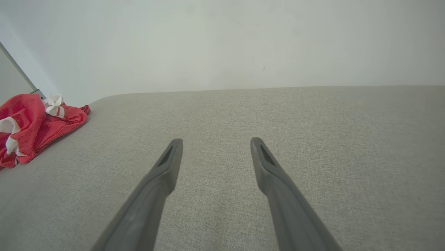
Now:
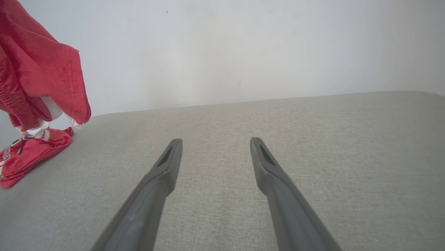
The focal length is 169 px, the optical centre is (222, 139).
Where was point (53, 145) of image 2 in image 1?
[68, 122]
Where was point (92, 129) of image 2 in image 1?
[109, 109]
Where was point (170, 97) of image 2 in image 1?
[188, 79]
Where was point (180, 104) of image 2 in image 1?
[198, 87]
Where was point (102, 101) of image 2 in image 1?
[118, 81]
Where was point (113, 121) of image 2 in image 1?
[130, 101]
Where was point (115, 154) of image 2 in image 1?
[133, 136]
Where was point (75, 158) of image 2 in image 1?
[91, 138]
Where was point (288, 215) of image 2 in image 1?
on the gripper
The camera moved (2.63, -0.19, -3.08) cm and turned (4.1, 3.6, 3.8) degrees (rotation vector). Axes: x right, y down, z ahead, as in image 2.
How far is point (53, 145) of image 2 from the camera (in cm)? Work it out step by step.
Match in image 1: (68, 122)
Lens distortion: too large to triangulate
Estimated depth ≈ 39.6 cm
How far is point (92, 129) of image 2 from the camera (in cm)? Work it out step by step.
Match in image 1: (109, 109)
Lens distortion: small
Without the rotation = (109, 109) rotated by (-4.1, -3.6, -3.8) degrees = (93, 128)
Disparity in x = 93 − 92 = 1 px, too small to triangulate
Estimated depth ≈ 47.3 cm
